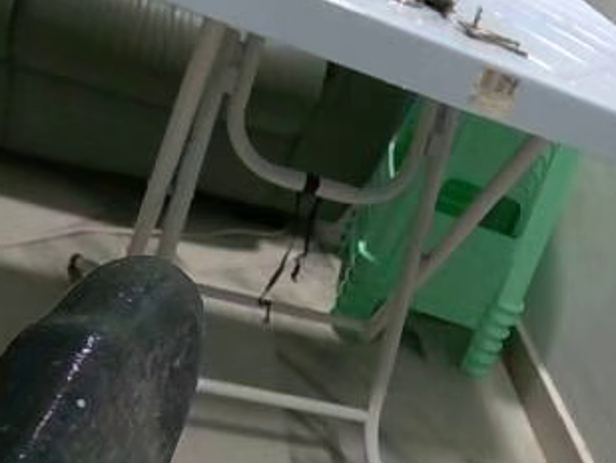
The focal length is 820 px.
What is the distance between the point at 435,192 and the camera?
110.2 cm

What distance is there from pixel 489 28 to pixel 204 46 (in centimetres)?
30.0

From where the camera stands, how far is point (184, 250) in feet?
5.120

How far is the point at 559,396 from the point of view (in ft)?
4.574

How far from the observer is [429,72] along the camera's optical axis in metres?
0.574

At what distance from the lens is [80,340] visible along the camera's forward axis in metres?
0.077

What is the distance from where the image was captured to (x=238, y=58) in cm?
104.2

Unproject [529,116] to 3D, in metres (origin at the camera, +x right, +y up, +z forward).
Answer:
(0.167, 0.086, 0.595)

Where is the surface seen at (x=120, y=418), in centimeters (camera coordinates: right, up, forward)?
(-1.7, -1.7, 7.6)

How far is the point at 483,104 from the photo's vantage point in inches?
23.13

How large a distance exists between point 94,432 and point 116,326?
13mm

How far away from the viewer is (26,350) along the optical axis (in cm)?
7.7

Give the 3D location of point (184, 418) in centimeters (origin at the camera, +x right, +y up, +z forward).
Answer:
(-1.4, -2.2, 9.8)

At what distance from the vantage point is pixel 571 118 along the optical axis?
599 millimetres
